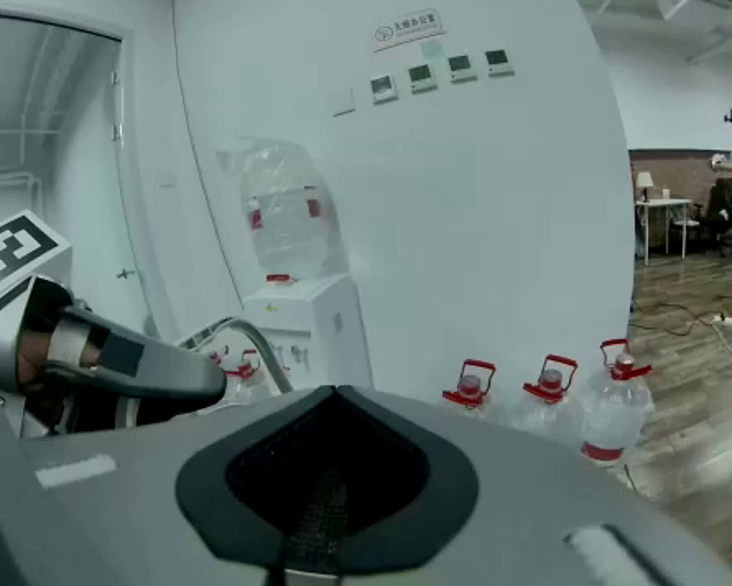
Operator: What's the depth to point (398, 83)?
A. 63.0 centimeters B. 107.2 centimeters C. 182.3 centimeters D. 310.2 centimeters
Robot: A
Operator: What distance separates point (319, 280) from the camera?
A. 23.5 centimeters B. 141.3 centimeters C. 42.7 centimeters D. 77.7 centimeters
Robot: D
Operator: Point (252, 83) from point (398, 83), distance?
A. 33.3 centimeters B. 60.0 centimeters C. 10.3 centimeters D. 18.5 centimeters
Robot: B
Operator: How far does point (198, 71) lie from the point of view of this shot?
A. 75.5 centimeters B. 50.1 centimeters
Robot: A
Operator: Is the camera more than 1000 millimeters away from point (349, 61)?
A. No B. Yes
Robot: A
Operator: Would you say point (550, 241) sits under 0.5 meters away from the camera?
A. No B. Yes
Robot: A
